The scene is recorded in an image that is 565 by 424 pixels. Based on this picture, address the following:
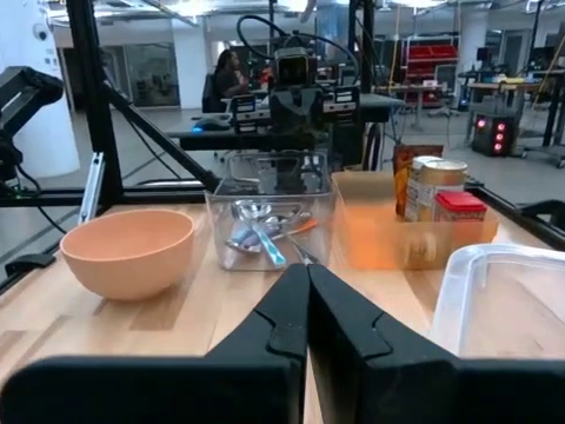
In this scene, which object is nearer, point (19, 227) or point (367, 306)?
point (367, 306)

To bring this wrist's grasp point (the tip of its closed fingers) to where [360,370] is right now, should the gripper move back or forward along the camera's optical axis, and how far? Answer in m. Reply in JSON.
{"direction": "back", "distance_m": 0.050}

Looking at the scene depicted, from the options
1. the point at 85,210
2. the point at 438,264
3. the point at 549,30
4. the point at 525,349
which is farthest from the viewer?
the point at 549,30

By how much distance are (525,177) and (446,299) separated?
4.322 m

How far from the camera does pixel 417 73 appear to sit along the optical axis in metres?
4.483

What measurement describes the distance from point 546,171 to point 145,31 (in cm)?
460.2

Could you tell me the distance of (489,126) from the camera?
440.8 centimetres

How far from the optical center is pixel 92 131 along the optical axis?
713mm

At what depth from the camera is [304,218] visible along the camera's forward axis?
0.462m

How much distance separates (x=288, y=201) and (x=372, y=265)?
14.3 cm

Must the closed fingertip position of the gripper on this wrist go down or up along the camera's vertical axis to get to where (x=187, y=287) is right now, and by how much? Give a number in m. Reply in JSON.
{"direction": "down", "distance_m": 0.073}

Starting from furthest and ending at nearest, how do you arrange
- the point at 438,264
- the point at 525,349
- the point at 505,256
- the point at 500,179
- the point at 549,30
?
1. the point at 549,30
2. the point at 500,179
3. the point at 438,264
4. the point at 525,349
5. the point at 505,256

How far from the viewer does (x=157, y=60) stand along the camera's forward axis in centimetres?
434.6

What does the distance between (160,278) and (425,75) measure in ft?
15.636

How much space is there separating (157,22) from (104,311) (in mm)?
4614

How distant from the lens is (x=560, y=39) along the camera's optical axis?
413.2cm

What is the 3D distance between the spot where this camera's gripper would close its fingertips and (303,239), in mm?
369

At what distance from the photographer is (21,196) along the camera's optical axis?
0.780 m

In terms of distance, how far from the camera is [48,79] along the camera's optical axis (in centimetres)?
83.5

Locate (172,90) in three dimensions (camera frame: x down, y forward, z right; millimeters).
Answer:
(-1426, 4432, -1293)

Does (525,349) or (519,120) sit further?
(519,120)

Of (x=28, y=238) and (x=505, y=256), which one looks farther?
(x=28, y=238)

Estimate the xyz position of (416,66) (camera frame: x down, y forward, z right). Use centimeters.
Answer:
(-168.8, 446.2, 154.7)

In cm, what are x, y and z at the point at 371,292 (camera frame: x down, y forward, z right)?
(9.4, 44.6, 10.3)

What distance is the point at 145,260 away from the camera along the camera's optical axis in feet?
1.252

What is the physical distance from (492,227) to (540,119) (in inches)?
205.17

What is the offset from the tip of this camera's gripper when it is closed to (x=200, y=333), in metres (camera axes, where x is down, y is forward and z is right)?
(0.103, 0.269, -0.090)
